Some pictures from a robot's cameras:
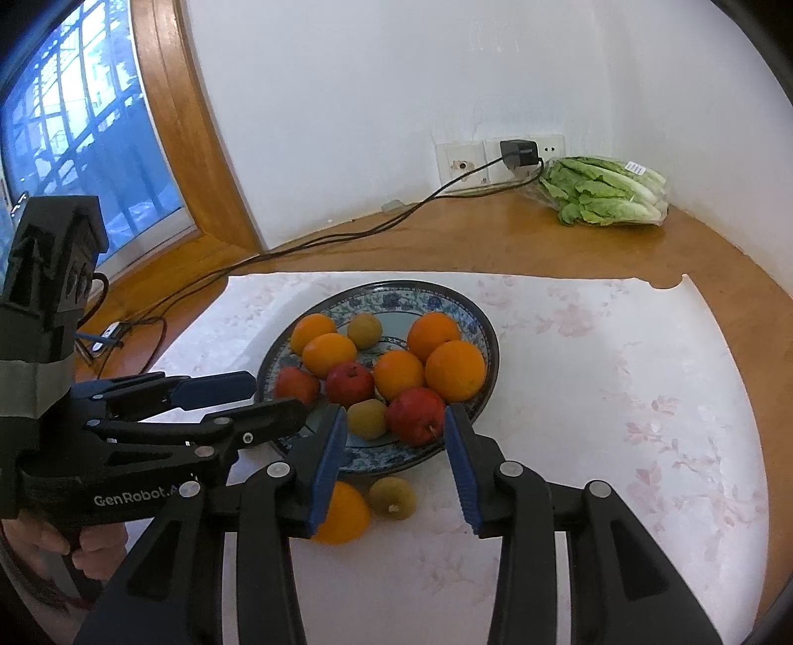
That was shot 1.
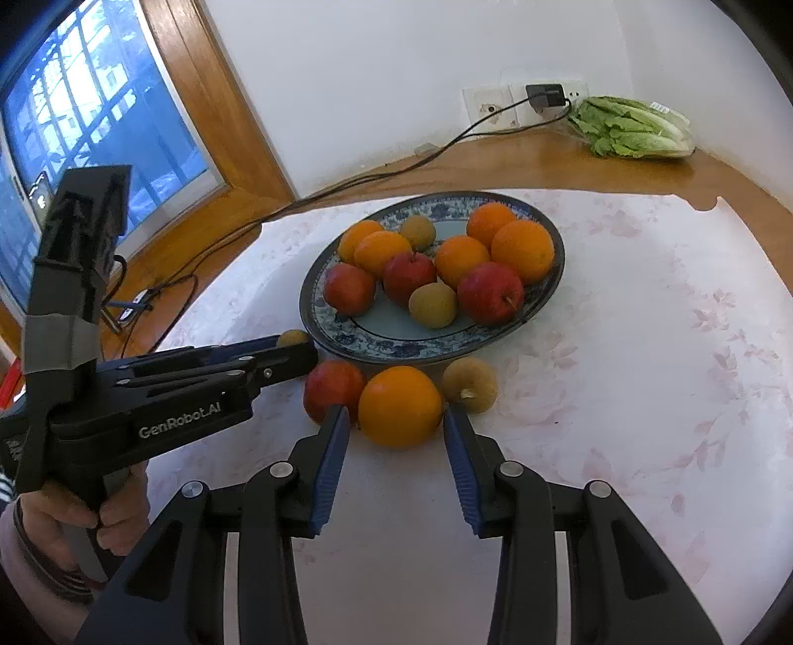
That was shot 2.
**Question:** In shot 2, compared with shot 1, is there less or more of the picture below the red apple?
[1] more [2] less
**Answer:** [1] more

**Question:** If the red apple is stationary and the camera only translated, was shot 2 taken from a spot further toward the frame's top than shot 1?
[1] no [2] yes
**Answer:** [1] no

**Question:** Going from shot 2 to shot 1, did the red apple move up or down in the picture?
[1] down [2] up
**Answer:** [1] down

